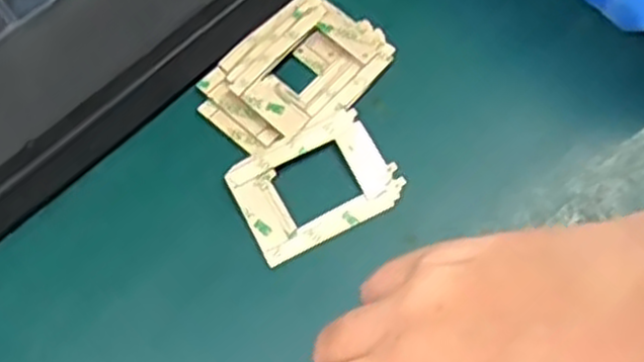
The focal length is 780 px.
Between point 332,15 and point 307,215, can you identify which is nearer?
point 307,215

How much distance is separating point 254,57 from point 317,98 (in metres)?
0.03

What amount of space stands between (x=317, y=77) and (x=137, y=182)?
82mm

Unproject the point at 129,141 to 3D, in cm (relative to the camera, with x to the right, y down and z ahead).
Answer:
(-7.5, -1.6, 30.2)

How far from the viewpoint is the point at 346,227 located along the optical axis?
0.947 feet

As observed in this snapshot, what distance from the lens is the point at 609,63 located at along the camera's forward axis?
32.3cm

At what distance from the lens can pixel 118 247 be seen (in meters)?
0.29

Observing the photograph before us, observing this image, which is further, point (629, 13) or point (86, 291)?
point (629, 13)

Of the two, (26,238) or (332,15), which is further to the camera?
(332,15)

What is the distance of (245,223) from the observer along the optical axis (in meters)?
0.29

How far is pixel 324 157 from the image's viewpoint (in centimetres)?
29.6

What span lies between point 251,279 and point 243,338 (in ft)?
0.07

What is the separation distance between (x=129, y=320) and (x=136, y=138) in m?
0.07

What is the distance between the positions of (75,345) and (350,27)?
0.532ft

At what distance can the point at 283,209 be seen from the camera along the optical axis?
28.9cm

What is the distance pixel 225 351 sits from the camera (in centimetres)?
27.3

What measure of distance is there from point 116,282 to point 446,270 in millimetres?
131

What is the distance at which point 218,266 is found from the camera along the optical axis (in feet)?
0.93

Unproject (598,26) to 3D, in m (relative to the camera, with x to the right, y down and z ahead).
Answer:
(0.114, -0.063, 0.325)

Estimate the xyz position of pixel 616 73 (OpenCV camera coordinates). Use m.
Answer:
(0.119, -0.044, 0.321)

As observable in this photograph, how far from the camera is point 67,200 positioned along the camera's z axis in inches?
11.51
